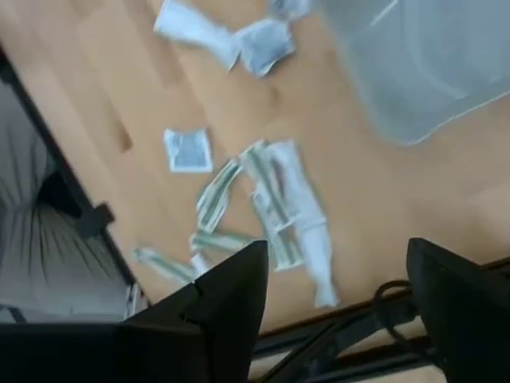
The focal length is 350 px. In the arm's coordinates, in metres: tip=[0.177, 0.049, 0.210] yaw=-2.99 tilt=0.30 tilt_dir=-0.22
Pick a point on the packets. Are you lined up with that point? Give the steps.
Packets: pixel (271, 202)
Spot straight below the gripper: (380, 158)
Gap right in the picture ~ -0.101 m
Gap up in the picture ~ -0.046 m
Picture right, in the arm's axes = (cos(yaw), sin(yaw)) = (cos(-2.99), sin(-2.99)) = (-0.989, -0.151)
Picture up, in the arm's axes = (-sin(yaw), cos(yaw)) = (0.151, -0.989)
Move = gap right * picture right + gap up * picture up = -0.101 * (-0.989, -0.151) + (-0.046) * (0.151, -0.989) = (0.093, 0.061) m
New position = tip + move = (0.177, 0.049) + (0.093, 0.061) = (0.270, 0.110) m
Distance to move = sqrt(0.093**2 + 0.061**2) = 0.111 m
Lined up (within 0.02 m)? 0.111 >= 0.02, so no
